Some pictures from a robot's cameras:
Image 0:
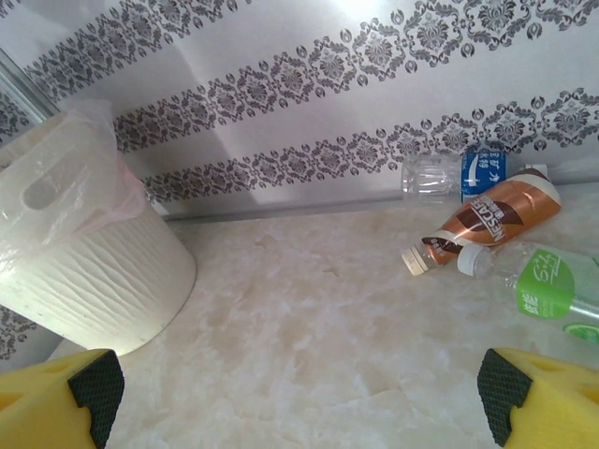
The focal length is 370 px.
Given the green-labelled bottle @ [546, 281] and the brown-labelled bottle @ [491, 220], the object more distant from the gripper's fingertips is the brown-labelled bottle.
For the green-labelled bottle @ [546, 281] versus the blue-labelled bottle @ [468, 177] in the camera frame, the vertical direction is down.
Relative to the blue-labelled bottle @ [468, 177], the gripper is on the left.
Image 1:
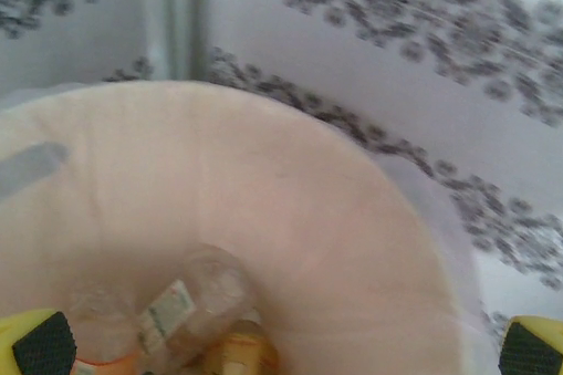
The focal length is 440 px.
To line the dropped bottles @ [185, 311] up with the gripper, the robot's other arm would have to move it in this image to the right.
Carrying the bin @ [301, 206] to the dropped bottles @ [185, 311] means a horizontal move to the left in the frame.
